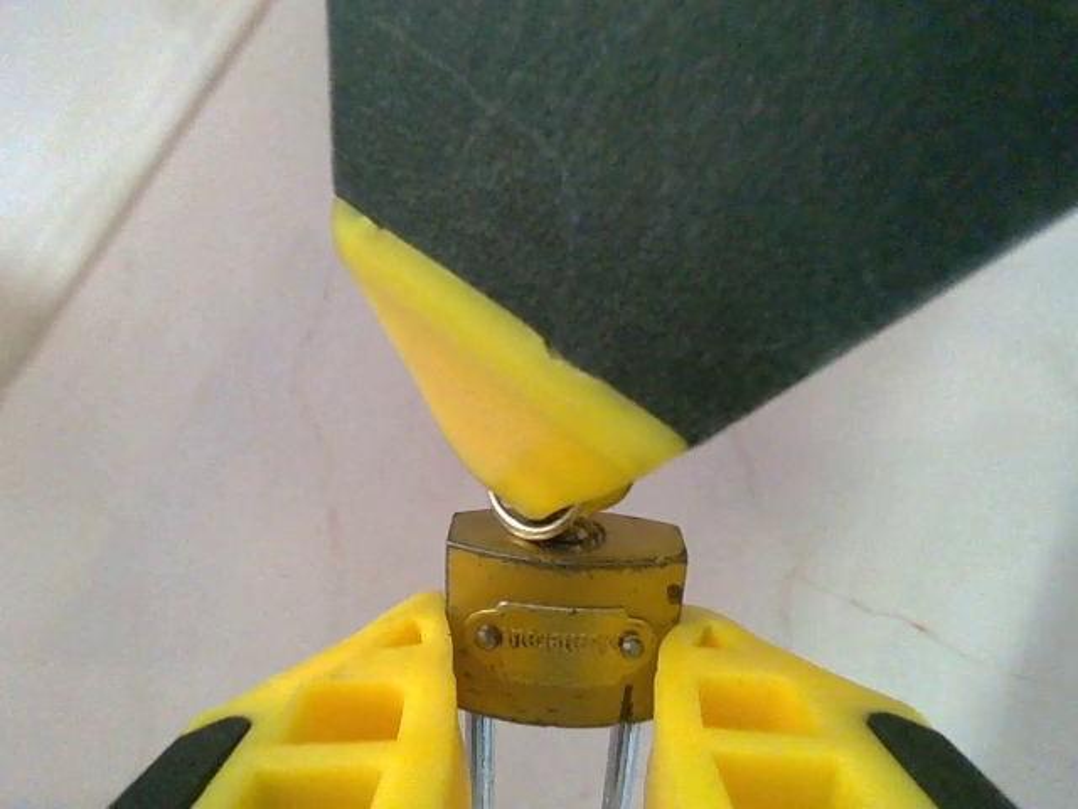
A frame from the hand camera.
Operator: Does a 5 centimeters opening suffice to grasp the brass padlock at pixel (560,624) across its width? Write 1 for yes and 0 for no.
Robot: 1
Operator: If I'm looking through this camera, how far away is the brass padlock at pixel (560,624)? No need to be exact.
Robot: 8 centimeters
